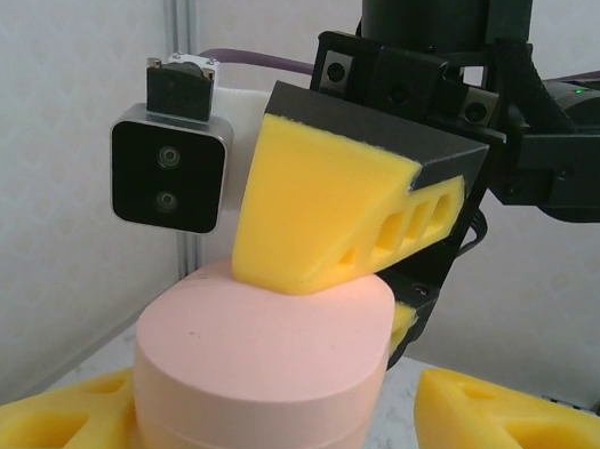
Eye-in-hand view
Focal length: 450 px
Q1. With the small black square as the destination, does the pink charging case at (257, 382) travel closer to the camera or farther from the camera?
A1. Farther

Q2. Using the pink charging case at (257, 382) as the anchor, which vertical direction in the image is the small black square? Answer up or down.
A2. Up

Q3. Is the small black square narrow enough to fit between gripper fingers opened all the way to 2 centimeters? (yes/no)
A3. No

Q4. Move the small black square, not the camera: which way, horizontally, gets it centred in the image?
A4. Right

